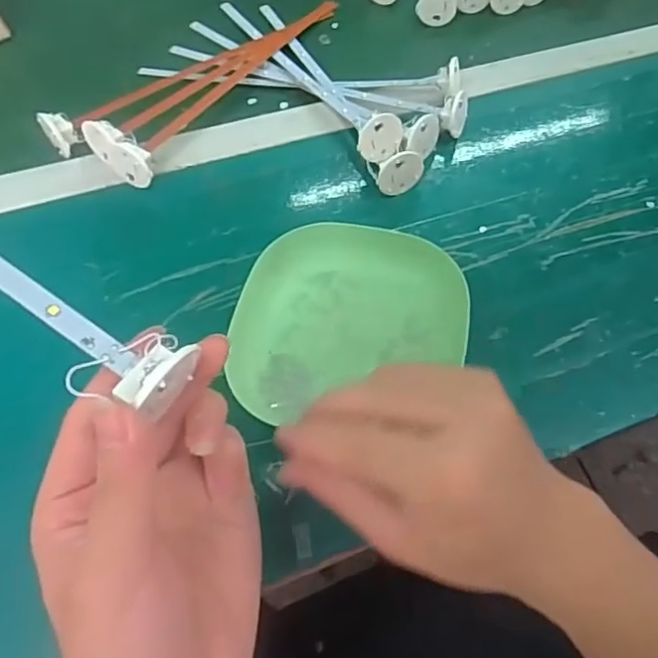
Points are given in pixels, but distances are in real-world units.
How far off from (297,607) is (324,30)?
580mm

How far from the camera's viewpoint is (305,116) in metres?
0.502

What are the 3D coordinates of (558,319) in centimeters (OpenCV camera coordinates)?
(15.9, -0.7, 40.8)

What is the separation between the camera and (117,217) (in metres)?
0.467

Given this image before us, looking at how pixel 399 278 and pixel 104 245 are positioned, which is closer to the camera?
pixel 399 278

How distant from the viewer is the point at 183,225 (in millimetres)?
462

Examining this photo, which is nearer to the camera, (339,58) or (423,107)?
(423,107)

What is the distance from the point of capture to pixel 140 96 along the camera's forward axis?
20.20 inches

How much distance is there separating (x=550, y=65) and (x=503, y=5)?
95 millimetres

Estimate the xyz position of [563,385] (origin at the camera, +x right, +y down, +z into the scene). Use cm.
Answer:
(15.2, 3.5, 38.9)

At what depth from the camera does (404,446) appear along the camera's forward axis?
24.9 cm

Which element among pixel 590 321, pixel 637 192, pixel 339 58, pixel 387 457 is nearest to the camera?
pixel 387 457

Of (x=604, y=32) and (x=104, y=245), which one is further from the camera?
(x=604, y=32)

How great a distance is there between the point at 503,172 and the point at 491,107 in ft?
0.244

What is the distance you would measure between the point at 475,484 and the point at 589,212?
0.936 feet

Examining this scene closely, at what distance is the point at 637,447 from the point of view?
1.110 meters

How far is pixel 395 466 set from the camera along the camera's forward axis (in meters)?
0.254

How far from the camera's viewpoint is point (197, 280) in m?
0.441

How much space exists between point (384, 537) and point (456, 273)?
0.612 feet

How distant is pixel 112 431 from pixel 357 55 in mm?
462

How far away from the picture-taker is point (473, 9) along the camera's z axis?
575mm

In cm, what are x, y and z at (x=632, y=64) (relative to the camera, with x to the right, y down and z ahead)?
(29.7, -25.6, 52.6)

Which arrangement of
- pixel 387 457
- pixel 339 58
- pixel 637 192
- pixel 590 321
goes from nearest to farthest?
1. pixel 387 457
2. pixel 590 321
3. pixel 637 192
4. pixel 339 58
